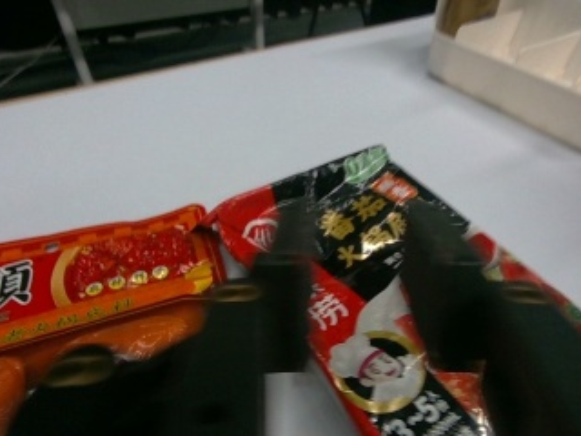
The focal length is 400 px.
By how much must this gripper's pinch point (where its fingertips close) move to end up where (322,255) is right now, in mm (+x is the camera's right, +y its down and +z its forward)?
(1, 15, 125)

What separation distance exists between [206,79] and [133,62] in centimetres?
165.4

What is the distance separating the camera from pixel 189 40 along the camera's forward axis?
2056 millimetres

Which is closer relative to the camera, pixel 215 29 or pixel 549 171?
pixel 549 171

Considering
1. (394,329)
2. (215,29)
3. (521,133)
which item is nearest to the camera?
(394,329)

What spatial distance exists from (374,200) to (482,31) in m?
0.292

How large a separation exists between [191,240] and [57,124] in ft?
0.645

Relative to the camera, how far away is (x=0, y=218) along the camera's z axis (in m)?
0.274

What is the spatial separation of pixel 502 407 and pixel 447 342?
16mm

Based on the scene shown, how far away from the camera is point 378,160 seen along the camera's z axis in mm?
286

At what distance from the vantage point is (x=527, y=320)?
62mm

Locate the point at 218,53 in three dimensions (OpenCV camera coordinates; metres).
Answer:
(-0.347, -0.805, 1.962)

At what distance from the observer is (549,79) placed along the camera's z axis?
339 mm

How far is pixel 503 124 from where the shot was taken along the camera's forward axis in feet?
1.251

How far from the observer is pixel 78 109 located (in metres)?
0.375

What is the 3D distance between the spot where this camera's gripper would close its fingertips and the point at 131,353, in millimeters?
132

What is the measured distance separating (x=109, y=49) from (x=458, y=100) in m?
1.963

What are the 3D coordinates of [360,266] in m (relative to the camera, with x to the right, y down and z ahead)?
(0.041, 0.028, 0.226)

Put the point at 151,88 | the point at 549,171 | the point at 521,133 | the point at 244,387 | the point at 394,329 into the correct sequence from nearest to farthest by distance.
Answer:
the point at 244,387 < the point at 394,329 < the point at 549,171 < the point at 521,133 < the point at 151,88

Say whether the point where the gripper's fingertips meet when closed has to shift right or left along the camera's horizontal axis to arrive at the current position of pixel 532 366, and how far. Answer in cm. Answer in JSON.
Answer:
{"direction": "right", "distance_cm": 1.7}

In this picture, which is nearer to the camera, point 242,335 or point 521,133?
point 242,335

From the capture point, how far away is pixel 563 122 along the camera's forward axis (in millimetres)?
345

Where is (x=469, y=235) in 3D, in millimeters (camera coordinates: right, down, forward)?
(110, 11, 234)

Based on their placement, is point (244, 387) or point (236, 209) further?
point (236, 209)

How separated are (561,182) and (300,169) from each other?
0.223 m

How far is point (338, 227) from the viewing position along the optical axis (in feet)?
0.828

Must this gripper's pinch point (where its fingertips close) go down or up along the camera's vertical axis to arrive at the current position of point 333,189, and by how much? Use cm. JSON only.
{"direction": "up", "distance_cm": 2.7}
